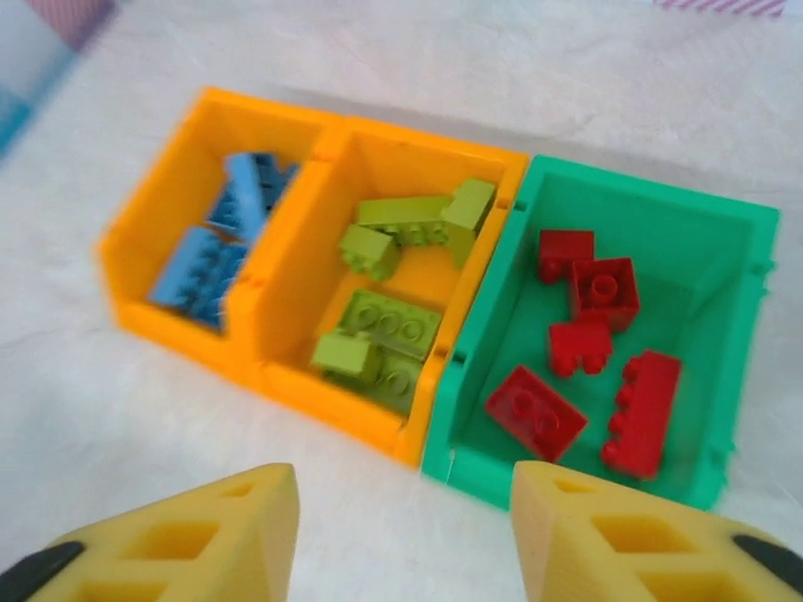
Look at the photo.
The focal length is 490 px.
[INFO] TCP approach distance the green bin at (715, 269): 18.0 cm
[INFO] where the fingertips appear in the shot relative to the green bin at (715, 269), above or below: Below
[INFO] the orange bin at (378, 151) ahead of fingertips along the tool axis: 25.6 cm
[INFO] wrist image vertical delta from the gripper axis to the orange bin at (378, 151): Up 2.1 cm
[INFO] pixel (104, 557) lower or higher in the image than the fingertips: Lower
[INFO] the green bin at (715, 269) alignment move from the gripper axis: Right 17.2 cm, down 2.8 cm
